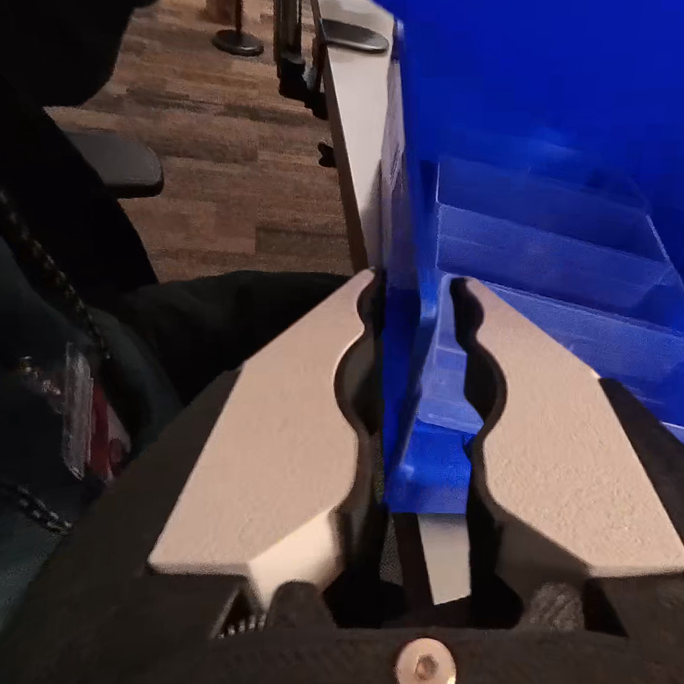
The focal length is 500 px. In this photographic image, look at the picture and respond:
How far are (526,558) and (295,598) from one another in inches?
1.23

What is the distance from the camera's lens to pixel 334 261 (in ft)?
5.323

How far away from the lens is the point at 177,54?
2.456 meters

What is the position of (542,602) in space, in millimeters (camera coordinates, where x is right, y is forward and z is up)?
(24, 58, -31)

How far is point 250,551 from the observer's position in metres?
0.069

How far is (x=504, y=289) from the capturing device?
0.682 feet

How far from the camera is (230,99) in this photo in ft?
7.369

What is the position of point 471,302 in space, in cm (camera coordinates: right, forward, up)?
(3.2, 11.8, 1.0)

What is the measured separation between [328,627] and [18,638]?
3.4cm

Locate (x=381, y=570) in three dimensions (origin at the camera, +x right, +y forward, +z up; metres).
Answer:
(0.019, 0.208, -0.092)

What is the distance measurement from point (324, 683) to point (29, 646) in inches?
1.33

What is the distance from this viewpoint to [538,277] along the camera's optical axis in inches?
9.51

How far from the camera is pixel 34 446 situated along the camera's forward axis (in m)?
0.236

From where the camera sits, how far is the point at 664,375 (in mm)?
218

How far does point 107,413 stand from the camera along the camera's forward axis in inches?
12.55
